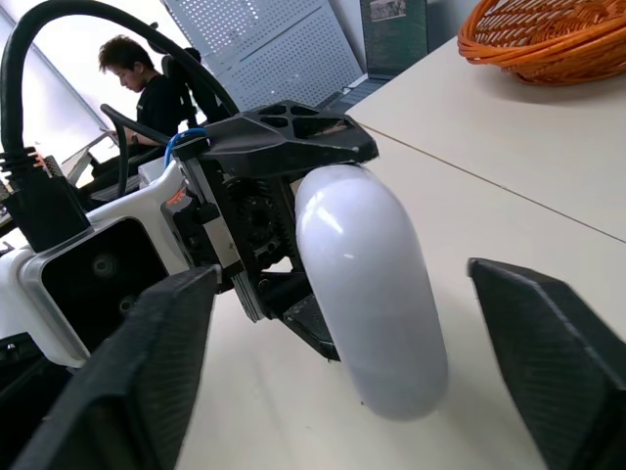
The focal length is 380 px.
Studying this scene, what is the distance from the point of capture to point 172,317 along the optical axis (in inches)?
2.83

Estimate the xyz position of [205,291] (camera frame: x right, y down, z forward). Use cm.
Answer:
(-2.6, 1.3, 9.0)

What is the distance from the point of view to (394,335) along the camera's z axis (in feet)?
0.256

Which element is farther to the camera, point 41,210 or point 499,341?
point 41,210

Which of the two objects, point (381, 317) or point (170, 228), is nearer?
point (381, 317)

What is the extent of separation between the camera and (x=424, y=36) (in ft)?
2.934

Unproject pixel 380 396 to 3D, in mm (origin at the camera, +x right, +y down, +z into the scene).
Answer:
(14, 35, 83)

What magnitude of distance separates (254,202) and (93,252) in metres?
0.062

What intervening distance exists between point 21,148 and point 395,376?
0.436ft

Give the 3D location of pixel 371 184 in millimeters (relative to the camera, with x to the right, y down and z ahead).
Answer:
(12, -11, 84)

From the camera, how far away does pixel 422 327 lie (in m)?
0.081

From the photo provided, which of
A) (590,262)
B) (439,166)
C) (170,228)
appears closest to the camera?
(170,228)

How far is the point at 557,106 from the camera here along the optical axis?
1.258 ft

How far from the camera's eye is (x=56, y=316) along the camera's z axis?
12.8 cm

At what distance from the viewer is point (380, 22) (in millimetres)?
1072

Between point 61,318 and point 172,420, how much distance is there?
0.273 ft

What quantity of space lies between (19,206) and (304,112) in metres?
0.101

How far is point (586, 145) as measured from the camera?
0.325m

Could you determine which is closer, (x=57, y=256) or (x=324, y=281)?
(x=324, y=281)

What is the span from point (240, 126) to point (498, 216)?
25.8cm

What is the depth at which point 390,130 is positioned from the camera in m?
0.531

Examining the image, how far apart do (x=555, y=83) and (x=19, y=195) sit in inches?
18.66

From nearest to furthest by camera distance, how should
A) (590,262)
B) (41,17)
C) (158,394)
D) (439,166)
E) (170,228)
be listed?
(158,394), (41,17), (170,228), (590,262), (439,166)
